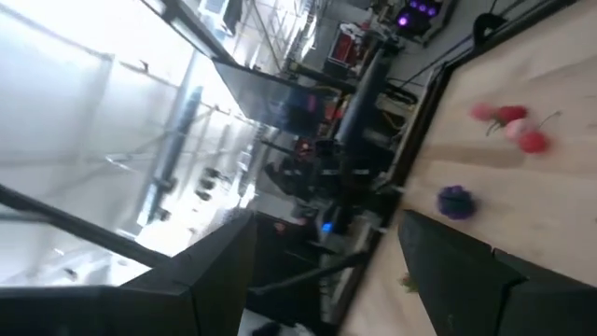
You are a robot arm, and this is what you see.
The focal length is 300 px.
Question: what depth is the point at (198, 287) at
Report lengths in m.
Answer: 0.061

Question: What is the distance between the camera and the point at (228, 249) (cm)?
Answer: 7.6

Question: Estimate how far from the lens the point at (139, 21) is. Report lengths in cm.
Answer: 303.4

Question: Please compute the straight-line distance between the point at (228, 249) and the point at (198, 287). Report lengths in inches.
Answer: 0.6

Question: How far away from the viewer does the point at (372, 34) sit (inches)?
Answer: 180.0

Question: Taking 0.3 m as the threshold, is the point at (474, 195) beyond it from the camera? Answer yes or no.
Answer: yes

